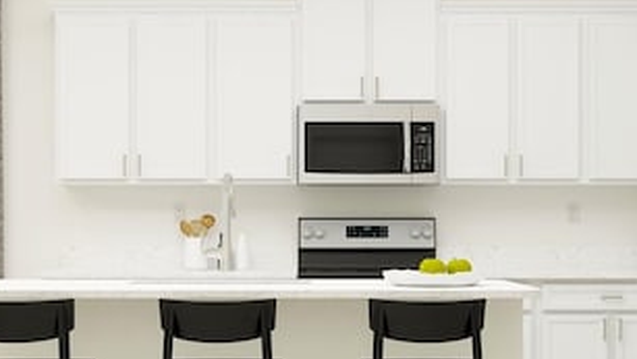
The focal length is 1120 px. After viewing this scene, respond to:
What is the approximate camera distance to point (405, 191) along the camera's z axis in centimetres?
664

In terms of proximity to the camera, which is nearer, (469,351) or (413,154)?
(469,351)

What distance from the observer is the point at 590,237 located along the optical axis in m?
6.69

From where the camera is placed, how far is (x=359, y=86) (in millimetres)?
6301

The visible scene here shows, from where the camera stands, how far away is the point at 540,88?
6.37m

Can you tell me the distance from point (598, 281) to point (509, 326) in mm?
1880

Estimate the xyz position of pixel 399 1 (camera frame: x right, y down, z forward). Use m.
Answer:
(0.45, -0.99, 6.31)

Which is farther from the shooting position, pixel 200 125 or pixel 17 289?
pixel 200 125

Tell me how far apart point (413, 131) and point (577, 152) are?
95cm

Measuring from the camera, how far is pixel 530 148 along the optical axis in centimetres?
636

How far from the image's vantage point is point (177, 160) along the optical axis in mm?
6325

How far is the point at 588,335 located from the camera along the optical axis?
6.03 metres

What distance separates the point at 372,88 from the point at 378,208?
76cm

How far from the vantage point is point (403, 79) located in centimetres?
632

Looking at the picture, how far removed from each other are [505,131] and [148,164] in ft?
6.62

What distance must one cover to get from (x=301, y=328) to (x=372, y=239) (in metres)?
2.19

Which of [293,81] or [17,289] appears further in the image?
[293,81]

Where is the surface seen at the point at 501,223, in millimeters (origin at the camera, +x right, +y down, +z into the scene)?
(1083, 260, 6675)

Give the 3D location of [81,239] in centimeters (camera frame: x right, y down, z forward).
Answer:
(-140, 36, 664)

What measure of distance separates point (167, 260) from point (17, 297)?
2716 millimetres

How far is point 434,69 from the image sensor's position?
20.7 feet
